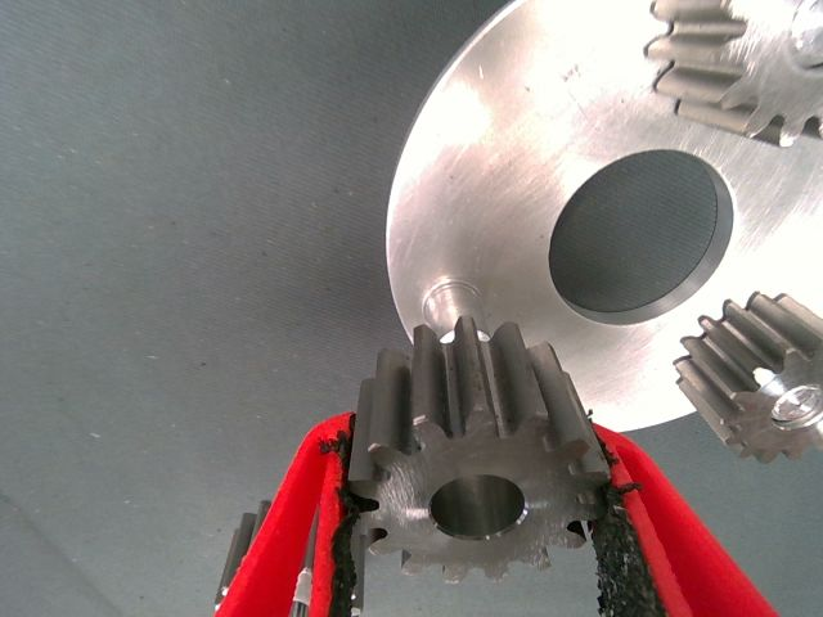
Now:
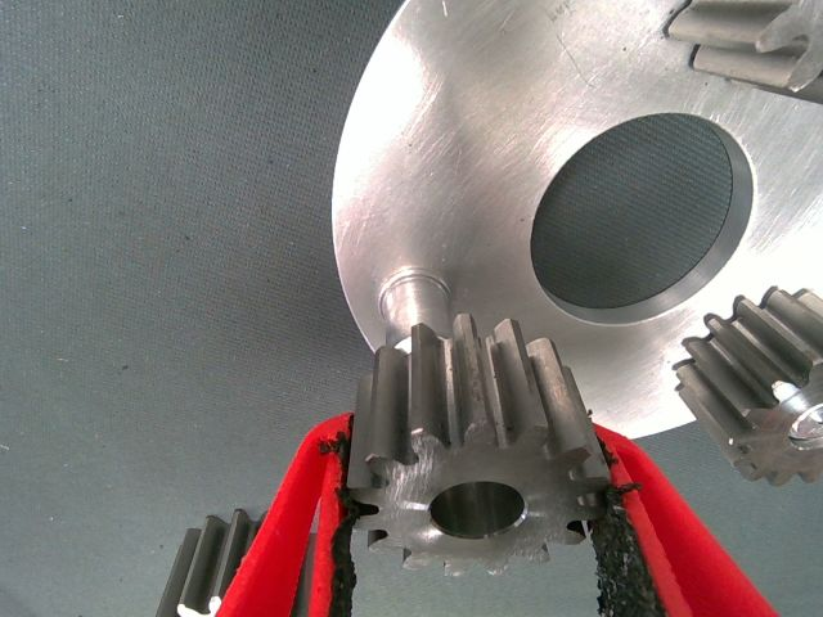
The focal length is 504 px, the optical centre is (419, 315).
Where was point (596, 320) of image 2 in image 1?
[604, 322]
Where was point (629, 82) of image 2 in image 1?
[627, 126]
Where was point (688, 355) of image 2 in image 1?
[686, 352]
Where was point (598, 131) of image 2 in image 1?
[603, 164]
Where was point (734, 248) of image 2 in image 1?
[721, 259]
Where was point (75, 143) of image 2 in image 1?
[182, 178]
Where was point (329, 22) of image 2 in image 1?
[389, 82]
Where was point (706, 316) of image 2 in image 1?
[700, 318]
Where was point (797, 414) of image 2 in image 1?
[777, 397]
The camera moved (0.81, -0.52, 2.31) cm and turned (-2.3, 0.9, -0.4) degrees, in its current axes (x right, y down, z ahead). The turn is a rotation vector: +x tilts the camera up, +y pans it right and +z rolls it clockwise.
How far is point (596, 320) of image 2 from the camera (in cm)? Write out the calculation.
In image 1: (604, 322)
Lens distortion: small
Without the rotation = (604, 322) rotated by (2.3, -0.9, 0.4) degrees = (595, 303)
Parallax in y = 303 - 320 = -17 px
Pixels from centre = 303 - 315 = -12 px
Depth = (focal length · move down - pixels from centre · move ahead) / parallax = (504 · (-0.52) - (-12) · 2.31) / (-17) = (-262.08 - (-27.72)) / (-17) = -234.36 / (-17) = 13.8 cm
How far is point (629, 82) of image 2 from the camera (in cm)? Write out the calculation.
In image 1: (627, 126)
Lens distortion: small
Without the rotation = (627, 126) rotated by (2.3, -0.9, 0.4) degrees = (622, 105)
Parallax in y = 105 - 82 = 23 px
Pixels from centre = 105 - 315 = -210 px
Depth = (focal length · move down - pixels from centre · move ahead) / parallax = (504 · (-0.52) - (-210) · 2.31) / 23 = (-262.08 - (-485.1)) / 23 = 223.02 / 23 = 9.7 cm
